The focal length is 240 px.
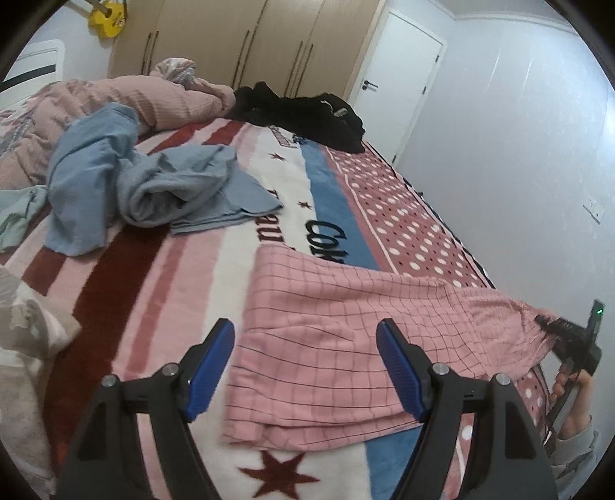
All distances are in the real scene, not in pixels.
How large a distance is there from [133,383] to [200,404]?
0.092ft

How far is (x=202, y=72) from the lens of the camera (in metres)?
1.246

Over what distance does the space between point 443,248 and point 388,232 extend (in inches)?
5.57

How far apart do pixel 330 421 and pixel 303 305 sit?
107mm

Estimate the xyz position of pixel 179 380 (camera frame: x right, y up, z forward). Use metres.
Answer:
(-0.045, -0.043, 0.066)

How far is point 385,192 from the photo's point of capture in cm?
58.5

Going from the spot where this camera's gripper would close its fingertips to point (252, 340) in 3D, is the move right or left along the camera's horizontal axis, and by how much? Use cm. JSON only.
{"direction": "left", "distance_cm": 4.2}

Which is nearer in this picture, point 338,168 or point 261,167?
point 261,167

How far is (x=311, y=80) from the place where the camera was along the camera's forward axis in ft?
4.800

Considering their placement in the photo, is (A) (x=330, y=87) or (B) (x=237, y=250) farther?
(A) (x=330, y=87)

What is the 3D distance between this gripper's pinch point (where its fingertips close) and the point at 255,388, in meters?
0.072

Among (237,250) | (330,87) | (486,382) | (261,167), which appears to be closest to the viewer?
(486,382)

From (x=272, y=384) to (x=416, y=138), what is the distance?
2.890m

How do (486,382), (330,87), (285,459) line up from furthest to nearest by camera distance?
(330,87) → (285,459) → (486,382)

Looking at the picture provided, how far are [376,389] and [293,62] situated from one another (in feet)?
6.554

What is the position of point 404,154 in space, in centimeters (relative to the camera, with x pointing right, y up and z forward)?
(119.5, 126.9, 247.5)

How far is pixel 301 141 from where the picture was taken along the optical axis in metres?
0.752

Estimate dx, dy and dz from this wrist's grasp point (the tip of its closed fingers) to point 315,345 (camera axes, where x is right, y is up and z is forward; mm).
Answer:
(8, -37, 56)

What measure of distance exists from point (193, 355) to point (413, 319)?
0.733ft

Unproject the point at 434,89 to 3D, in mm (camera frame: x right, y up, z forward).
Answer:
(1458, 1919, 1852)

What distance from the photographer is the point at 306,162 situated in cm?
58.2

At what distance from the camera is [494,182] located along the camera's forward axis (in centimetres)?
131.3

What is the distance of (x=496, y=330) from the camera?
0.252 metres

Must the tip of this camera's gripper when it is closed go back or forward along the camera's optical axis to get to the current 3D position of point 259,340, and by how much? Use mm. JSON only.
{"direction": "forward", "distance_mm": 45}

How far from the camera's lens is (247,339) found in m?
0.173

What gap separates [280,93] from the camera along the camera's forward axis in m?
1.514
